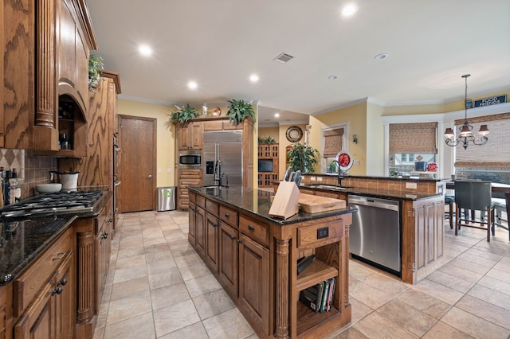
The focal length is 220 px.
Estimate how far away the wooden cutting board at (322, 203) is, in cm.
157.0
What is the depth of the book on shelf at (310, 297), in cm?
162.9
